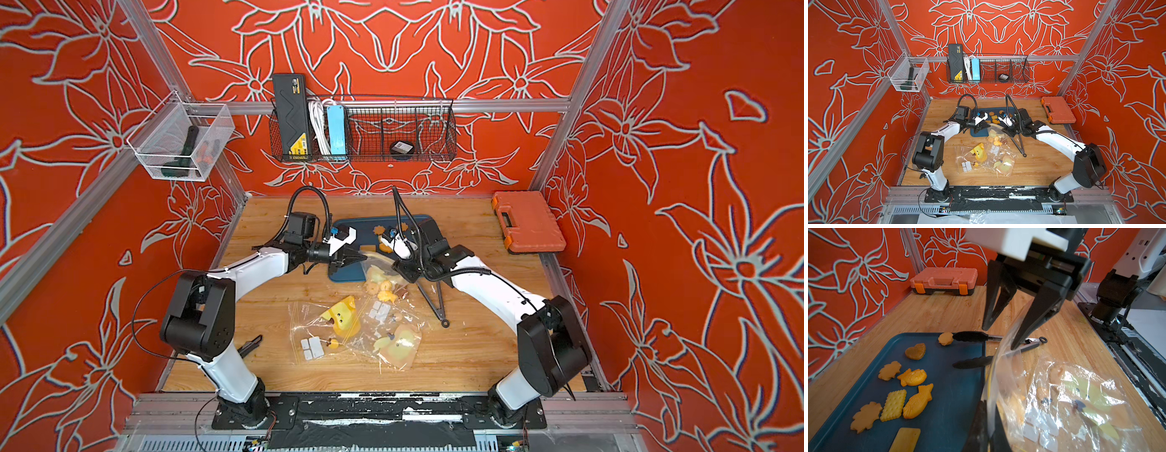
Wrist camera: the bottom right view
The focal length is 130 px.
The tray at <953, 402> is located 17.7 cm from the end effector's fingertips.
